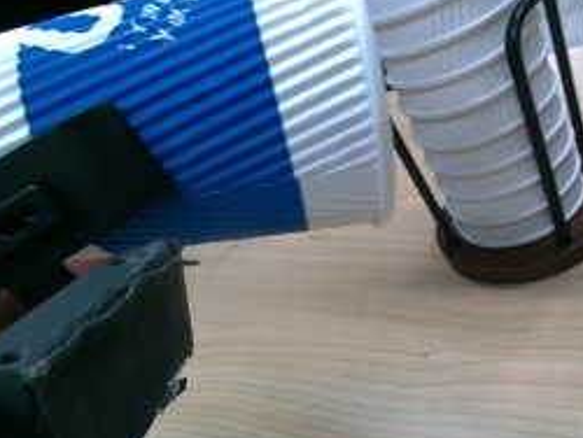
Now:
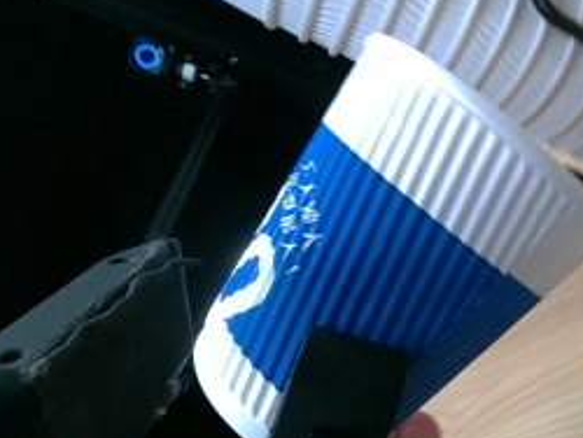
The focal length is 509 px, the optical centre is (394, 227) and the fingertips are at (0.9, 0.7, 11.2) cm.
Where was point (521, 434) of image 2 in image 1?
[224, 382]
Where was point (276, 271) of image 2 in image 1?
[108, 38]
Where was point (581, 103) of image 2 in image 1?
[476, 139]
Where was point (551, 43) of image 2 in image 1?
[494, 70]
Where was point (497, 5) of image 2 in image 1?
[478, 3]
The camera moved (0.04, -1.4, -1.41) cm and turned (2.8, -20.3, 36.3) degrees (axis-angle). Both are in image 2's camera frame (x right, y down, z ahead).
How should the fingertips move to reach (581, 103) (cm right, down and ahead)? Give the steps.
Match in image 1: (476, 139)
Lens distortion: small
Without the rotation = (476, 139) rotated by (-2.8, 20.3, -36.3) degrees = (594, 62)
Shift in y = 62 - 103 = -41 px
Pixels from centre = 62 - 227 = -165 px
Depth = (focal length * move down - pixels from centre * move ahead) / shift = (509 * (-1.4) - (-165) * (-1.41)) / (-41) = (-712.6 - 232.65) / (-41) = -945.25 / (-41) = 23.1 cm
Right of the camera = (x - centre x) * depth / focal length = (581 - 394) * 23.1 / 509 = 8.5 cm
Down from the camera = (y - centre y) * depth / focal length = (103 - 227) * 23.1 / 509 = -5.6 cm
From the fingertips = (right, down, depth) - fingertips = (8.5, -5.6, 23.1) - (0.9, 0.7, 11.2) = (7.6, -6.3, 11.9) cm
Between the fingers? no
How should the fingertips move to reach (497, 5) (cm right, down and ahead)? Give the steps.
Match in image 1: (478, 3)
Lens distortion: small
Without the rotation = (478, 3) rotated by (-2.8, 20.3, -36.3) degrees = (506, -47)
Shift in y = -47 - 5 = -52 px
Pixels from centre = -47 - 227 = -274 px
Depth = (focal length * move down - pixels from centre * move ahead) / shift = (509 * (-1.4) - (-274) * (-1.41)) / (-52) = (-712.6 - 386.34) / (-52) = -1098.94 / (-52) = 21.1 cm
Right of the camera = (x - centre x) * depth / focal length = (497 - 394) * 21.1 / 509 = 4.3 cm
Down from the camera = (y - centre y) * depth / focal length = (5 - 227) * 21.1 / 509 = -9.2 cm
From the fingertips = (right, down, depth) - fingertips = (4.3, -9.2, 21.1) - (0.9, 0.7, 11.2) = (3.4, -9.9, 9.9) cm
Between the fingers? no
